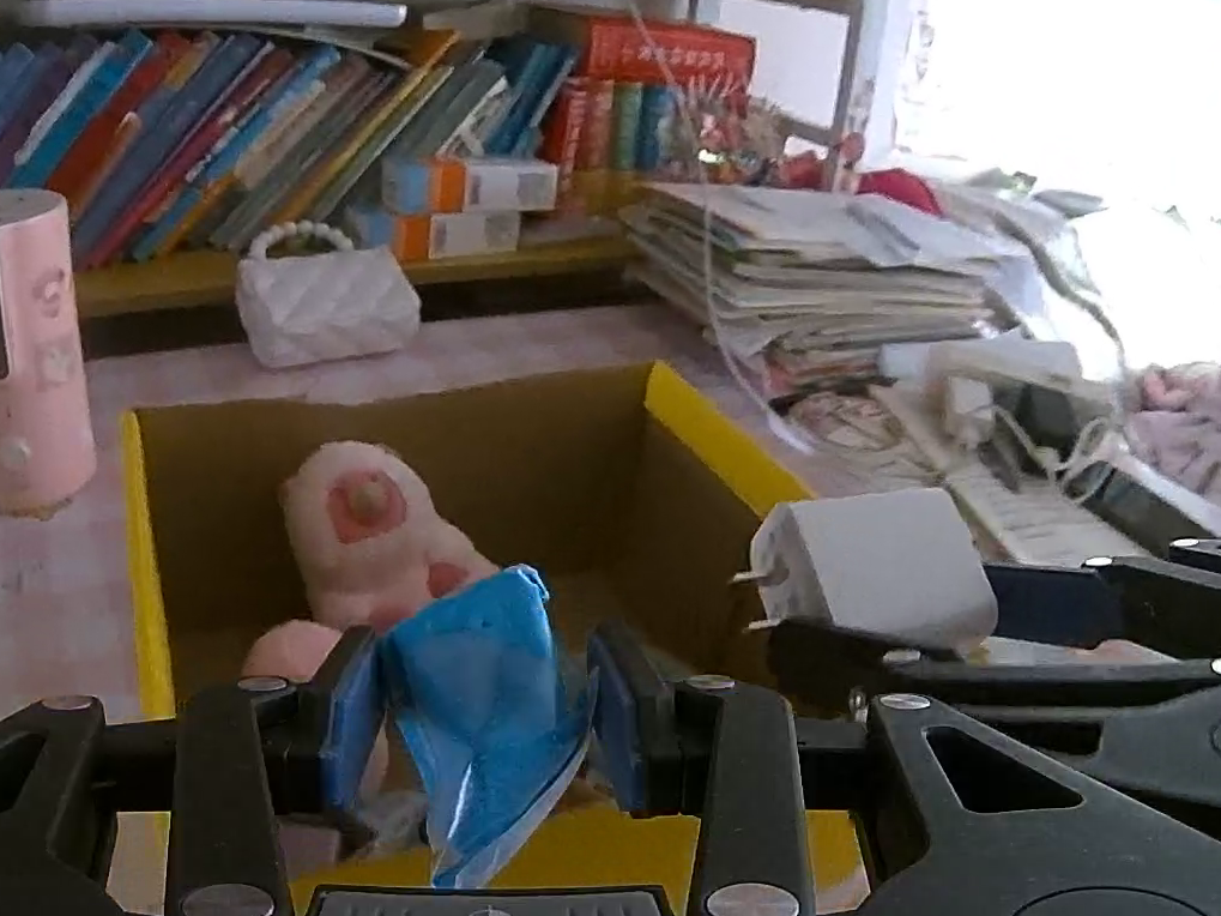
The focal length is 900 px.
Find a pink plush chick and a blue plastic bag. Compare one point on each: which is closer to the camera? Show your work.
Pink plush chick: at (373, 544), depth ≈ 32.5 cm
Blue plastic bag: at (493, 723), depth ≈ 12.7 cm
Depths: 12.7 < 32.5
Closer to the camera: blue plastic bag
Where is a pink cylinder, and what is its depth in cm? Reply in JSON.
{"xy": [0, 285], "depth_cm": 38.3}
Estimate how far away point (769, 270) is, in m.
0.639
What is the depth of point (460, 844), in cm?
12.2
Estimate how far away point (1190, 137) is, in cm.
177.0
